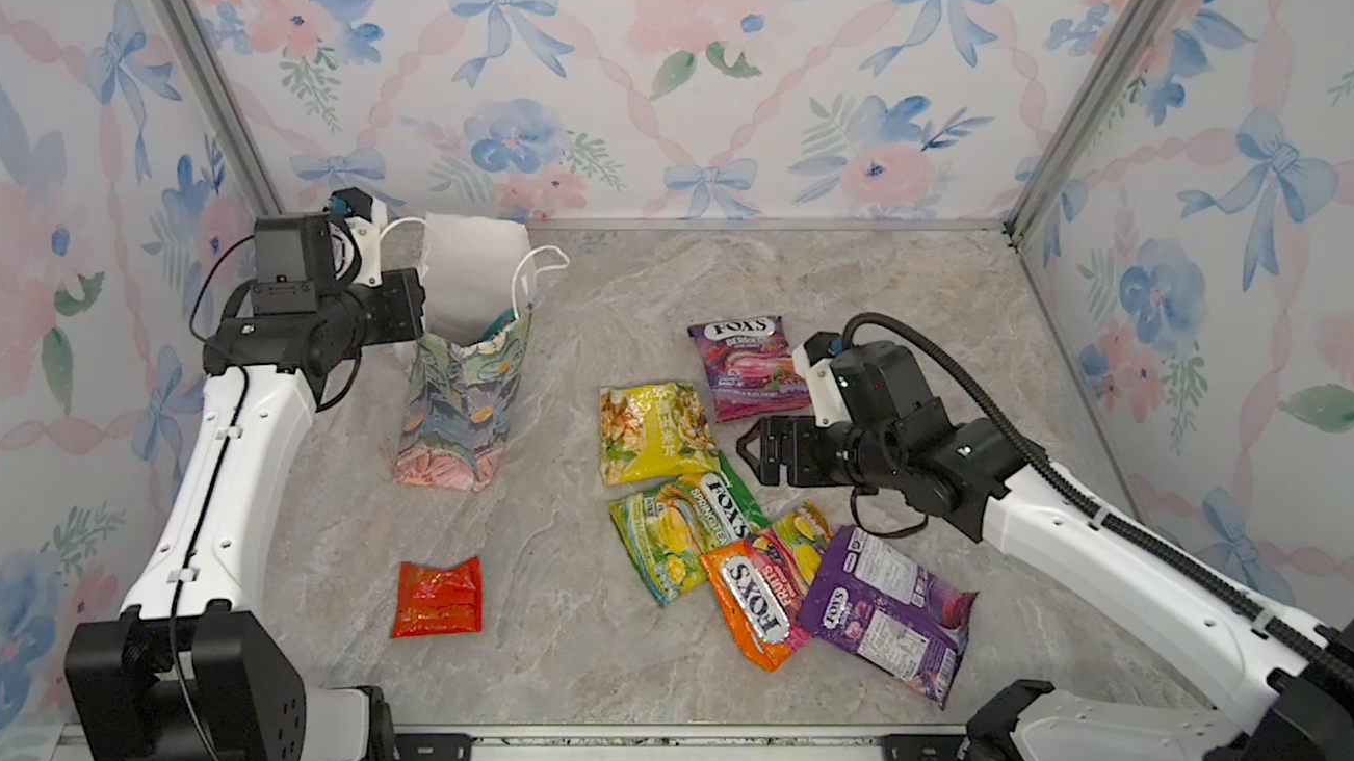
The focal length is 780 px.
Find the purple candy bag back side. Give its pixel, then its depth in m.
(866, 600), 0.828 m
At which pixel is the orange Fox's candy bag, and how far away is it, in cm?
(763, 602), 83.9 cm
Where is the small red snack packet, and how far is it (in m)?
(431, 602), 0.844 m
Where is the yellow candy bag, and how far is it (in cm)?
(650, 430), 96.9 cm
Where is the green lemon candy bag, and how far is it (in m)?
(668, 533), 0.882 m
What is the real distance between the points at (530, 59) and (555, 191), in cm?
23.2
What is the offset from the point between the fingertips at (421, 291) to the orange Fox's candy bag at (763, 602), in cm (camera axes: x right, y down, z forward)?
36.6, 33.6, 1.6
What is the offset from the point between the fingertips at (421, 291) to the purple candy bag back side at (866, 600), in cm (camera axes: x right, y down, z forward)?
47.3, 32.9, 0.5
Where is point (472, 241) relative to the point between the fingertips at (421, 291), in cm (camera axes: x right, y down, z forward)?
4.2, -5.9, 7.2
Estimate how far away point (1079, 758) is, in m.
0.591
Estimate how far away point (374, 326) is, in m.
0.701
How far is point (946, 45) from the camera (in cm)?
103.1
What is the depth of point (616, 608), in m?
0.860
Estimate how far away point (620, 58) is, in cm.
105.1
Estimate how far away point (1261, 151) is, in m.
0.816
